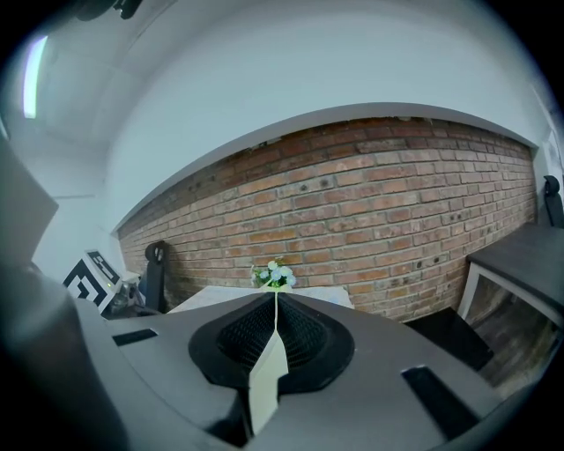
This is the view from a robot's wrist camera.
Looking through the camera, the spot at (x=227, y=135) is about 43.8 cm away.
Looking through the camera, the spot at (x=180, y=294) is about 88.8 cm away.
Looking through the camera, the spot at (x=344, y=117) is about 38.3 cm away.
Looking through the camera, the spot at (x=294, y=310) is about 8.3 cm away.
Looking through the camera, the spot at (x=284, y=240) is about 58.0 cm away.
